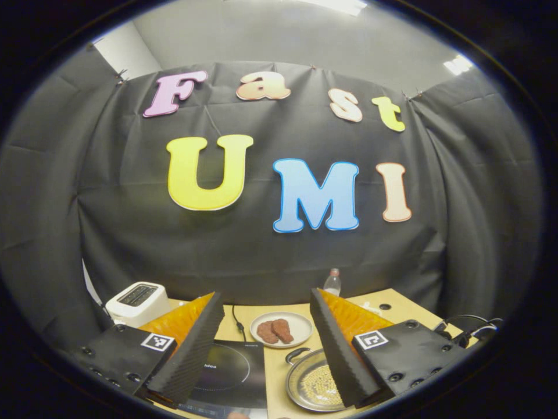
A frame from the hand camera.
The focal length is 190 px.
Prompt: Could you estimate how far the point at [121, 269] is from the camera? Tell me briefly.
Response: Estimated at 58.9 cm.

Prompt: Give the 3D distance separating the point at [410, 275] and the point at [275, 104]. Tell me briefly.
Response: Close to 119.5 cm.

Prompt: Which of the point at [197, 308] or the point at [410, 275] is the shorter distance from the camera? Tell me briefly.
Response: That's the point at [197, 308].

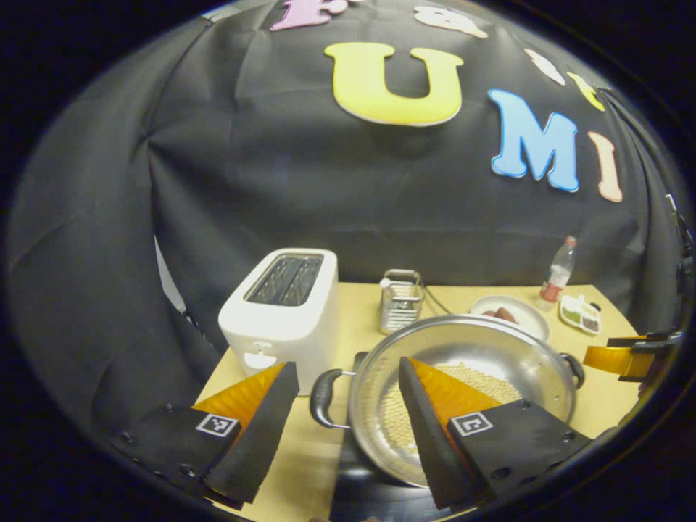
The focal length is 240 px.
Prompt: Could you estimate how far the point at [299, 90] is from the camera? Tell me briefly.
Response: Estimated at 38.5 cm.

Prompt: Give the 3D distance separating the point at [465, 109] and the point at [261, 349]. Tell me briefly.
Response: Close to 67.7 cm.

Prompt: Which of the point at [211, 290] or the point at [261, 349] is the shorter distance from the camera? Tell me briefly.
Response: That's the point at [261, 349].

